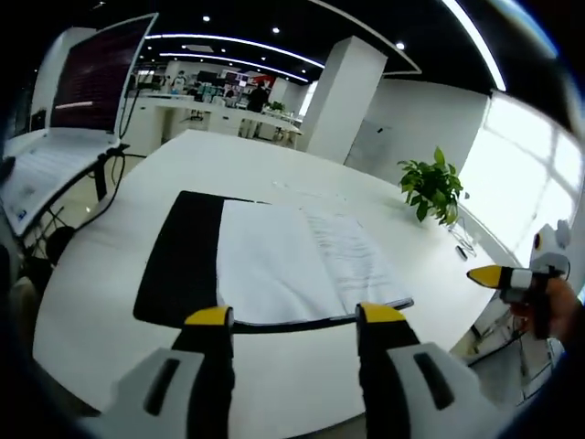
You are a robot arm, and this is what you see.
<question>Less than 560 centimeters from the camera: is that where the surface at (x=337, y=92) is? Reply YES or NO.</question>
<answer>YES</answer>
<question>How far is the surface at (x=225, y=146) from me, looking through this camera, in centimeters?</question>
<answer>Approximately 78.2 centimeters</answer>
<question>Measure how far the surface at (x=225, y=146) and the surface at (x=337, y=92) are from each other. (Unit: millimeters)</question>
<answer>Approximately 2376 millimeters</answer>
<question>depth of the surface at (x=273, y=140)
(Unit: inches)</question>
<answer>Approximately 182.6 inches</answer>
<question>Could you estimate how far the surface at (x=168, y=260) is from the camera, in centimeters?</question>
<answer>Approximately 24.3 centimeters</answer>
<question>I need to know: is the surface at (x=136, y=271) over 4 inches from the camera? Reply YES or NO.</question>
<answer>YES</answer>
